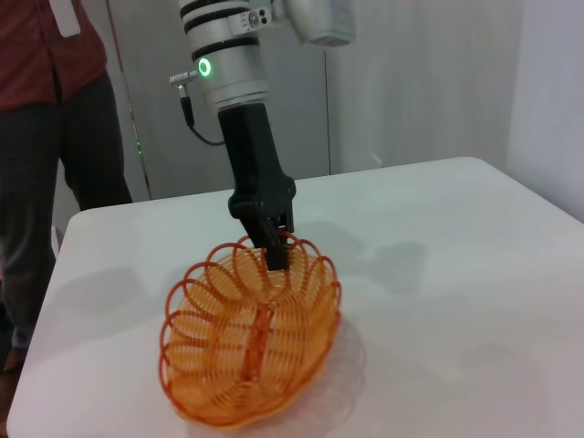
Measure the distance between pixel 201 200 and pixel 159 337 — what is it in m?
0.294

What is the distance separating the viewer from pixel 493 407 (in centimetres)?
42.5

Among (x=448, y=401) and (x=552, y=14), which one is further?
(x=552, y=14)

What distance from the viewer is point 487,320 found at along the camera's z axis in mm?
518

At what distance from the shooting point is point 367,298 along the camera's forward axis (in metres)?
0.552

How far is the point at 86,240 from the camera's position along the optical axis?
67.9cm

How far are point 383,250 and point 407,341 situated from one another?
0.160 m

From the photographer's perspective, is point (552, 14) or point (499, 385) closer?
point (499, 385)

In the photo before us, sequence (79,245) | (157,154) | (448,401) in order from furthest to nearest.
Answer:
1. (157,154)
2. (79,245)
3. (448,401)

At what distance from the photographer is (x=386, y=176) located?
32.55 inches

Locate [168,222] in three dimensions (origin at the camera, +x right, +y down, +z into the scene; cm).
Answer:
(-16.8, 0.2, 71.3)

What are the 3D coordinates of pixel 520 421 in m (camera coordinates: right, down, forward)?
(0.164, 0.148, 0.413)

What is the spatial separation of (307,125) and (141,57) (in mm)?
559

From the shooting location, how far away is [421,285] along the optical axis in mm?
571

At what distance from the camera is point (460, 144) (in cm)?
99.7

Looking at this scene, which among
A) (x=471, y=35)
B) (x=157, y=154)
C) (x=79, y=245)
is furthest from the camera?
(x=157, y=154)

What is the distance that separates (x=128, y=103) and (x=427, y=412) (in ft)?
4.712

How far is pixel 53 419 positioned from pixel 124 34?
1317 mm

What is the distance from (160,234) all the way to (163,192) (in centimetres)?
114.9

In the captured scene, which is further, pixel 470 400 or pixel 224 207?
pixel 224 207

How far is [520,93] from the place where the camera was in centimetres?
79.9

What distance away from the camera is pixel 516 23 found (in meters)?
0.782

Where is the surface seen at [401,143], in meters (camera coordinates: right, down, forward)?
(0.234, -0.176, 1.262)
